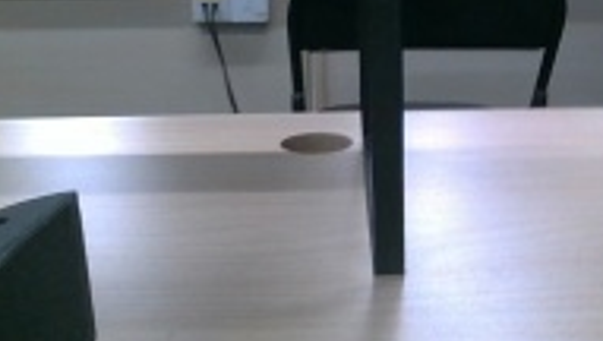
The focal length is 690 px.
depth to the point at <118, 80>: 1.593m
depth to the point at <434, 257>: 0.320m
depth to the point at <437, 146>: 0.476m
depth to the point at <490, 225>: 0.349m
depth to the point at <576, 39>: 1.499m
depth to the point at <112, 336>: 0.272m
